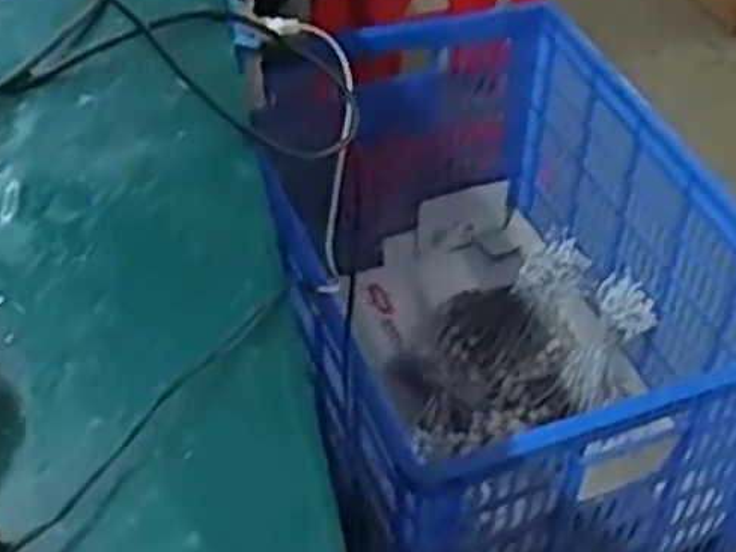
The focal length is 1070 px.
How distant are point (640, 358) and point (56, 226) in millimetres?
955

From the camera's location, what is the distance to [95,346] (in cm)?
59.6

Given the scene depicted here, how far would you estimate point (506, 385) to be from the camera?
1.41 meters

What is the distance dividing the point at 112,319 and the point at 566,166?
37.91 inches

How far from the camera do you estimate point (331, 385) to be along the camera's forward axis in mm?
1036

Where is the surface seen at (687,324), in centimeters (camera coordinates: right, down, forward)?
(39.8, 6.0, 129.2)

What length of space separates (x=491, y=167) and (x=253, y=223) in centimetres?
98.6

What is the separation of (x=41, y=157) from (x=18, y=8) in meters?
0.17

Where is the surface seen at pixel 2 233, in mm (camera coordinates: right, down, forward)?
(-211, -24, 654)

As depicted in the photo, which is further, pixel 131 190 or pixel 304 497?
pixel 131 190

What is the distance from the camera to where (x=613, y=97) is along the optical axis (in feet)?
4.28

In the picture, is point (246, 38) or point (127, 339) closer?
point (127, 339)

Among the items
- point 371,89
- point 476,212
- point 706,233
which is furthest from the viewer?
point 476,212

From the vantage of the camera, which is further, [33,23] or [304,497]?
[33,23]

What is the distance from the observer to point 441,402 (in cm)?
136.8

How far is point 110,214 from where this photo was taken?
668mm

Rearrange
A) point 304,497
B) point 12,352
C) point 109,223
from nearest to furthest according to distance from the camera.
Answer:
point 304,497
point 12,352
point 109,223

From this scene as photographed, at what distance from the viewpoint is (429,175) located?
1.55 meters

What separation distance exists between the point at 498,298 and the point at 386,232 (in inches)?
7.59

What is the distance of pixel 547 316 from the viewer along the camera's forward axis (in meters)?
1.45

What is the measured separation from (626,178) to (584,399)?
0.943 feet

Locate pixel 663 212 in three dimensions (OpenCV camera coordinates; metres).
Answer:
(0.353, -0.076, 1.248)

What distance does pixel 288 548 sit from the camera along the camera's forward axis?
498 millimetres
